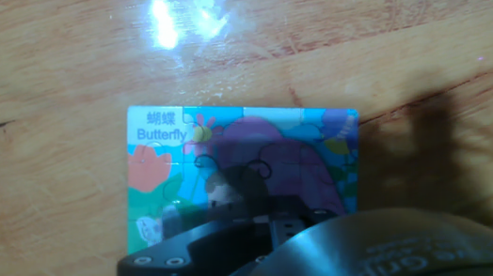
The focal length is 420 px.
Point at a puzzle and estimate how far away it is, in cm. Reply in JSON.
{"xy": [217, 157], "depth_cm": 22.4}
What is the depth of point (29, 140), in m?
0.224
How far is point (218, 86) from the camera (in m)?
0.224
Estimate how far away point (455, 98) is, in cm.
22.7
